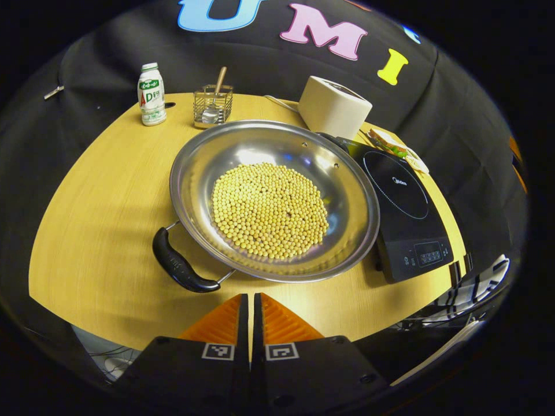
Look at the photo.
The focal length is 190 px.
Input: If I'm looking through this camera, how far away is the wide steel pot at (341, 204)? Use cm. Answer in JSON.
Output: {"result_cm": 28.0}
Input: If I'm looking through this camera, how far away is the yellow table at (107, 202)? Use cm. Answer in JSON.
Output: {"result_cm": 20.1}
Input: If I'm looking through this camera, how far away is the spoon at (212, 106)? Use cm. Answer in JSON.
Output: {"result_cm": 33.3}
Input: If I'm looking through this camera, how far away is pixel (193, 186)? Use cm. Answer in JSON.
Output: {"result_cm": 21.5}
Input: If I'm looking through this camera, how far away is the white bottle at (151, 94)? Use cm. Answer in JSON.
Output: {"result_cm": 27.4}
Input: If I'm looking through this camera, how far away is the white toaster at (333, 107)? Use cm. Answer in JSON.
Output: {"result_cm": 36.5}
